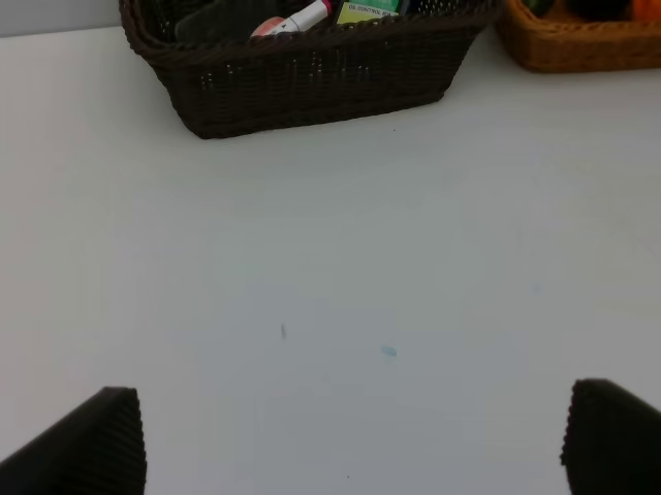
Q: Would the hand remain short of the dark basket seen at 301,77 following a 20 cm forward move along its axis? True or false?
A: true
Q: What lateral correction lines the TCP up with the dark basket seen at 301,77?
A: left by 2.9 cm
